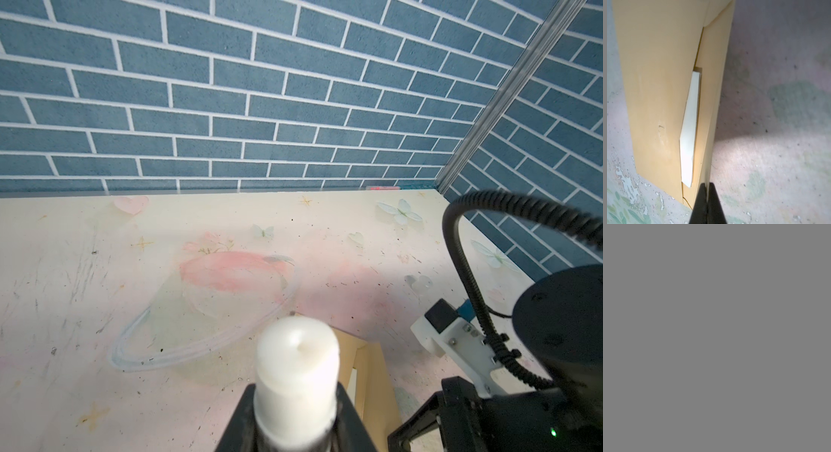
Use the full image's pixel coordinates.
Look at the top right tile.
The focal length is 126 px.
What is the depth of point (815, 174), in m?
0.100
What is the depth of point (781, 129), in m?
0.100
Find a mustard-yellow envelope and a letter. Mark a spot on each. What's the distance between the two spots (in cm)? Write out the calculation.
Mustard-yellow envelope: pixel (655, 97), depth ≈ 14.0 cm
Letter: pixel (690, 126), depth ≈ 12.9 cm
Gap in the image plane ≈ 5.0 cm
Depth gap = 14.0 − 12.9 = 1.1 cm
Total distance = √(gap in the image plane² + depth gap²) = √(5.0² + 1.1²) = 5.1 cm
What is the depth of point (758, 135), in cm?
10.8
